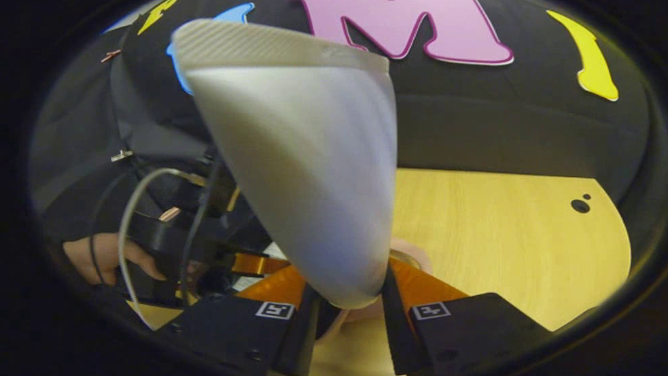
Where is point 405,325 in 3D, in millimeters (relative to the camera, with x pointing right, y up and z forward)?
(26, -60, 62)

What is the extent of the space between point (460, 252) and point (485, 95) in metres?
0.31

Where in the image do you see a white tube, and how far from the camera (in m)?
[304,166], 0.050 m

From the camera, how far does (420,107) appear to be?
35.1cm

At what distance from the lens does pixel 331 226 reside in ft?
0.20

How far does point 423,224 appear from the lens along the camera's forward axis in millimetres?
325

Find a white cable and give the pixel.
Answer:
(122,236)

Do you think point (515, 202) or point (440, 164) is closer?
point (515, 202)

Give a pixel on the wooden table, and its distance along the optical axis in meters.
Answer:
[509, 247], 0.234 meters

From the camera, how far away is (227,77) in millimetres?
35

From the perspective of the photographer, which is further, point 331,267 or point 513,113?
point 513,113

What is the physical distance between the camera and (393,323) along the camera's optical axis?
0.223 feet

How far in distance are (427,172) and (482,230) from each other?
0.20 meters

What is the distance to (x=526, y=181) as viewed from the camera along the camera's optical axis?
1.086 ft

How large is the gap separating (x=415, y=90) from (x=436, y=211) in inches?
9.80

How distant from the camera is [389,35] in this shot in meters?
0.26

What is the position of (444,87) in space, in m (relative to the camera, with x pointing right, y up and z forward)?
(0.194, 0.200, 0.303)

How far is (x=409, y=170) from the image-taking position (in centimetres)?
46.5

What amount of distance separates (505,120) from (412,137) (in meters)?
0.20
